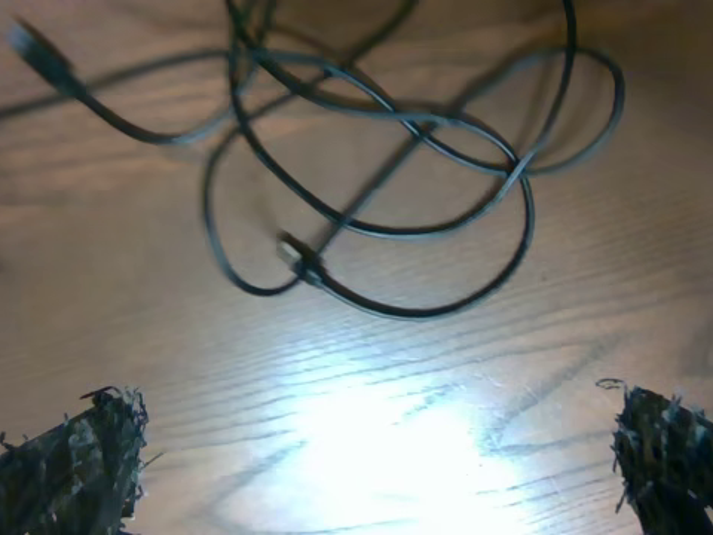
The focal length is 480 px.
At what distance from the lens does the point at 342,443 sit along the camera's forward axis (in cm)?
31.1

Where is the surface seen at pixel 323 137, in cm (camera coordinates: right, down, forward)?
(-2.0, -7.8, 28.8)

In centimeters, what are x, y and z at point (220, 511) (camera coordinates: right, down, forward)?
(-8.9, 16.1, 31.8)

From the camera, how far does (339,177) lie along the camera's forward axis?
11.45 inches

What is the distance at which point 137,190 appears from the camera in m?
0.293

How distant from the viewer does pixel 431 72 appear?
0.928 feet

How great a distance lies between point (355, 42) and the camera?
281mm

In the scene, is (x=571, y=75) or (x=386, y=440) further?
(x=386, y=440)

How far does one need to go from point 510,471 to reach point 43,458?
30.1cm

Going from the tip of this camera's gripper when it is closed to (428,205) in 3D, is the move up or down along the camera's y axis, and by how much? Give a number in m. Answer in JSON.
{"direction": "up", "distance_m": 0.072}

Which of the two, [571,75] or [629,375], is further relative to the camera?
[629,375]

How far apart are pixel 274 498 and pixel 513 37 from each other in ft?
1.062

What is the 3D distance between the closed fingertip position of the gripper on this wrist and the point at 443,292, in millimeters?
211

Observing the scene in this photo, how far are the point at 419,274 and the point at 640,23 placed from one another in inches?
7.79

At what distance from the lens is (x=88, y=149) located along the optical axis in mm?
291

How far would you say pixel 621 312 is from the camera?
29.9 cm

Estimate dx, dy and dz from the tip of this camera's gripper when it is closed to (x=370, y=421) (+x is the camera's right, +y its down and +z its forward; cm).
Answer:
(0.7, 6.4, 21.4)

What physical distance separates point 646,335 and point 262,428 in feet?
0.828

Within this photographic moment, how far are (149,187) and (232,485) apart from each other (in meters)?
0.196

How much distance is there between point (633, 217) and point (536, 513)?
0.662ft

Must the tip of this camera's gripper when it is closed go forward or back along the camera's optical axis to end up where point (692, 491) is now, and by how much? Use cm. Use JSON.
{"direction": "back", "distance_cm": 2.1}

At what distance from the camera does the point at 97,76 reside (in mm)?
285

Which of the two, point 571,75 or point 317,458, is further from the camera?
point 317,458

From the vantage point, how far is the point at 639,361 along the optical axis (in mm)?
302

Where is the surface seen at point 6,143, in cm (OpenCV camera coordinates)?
(-21.0, -7.4, 29.1)
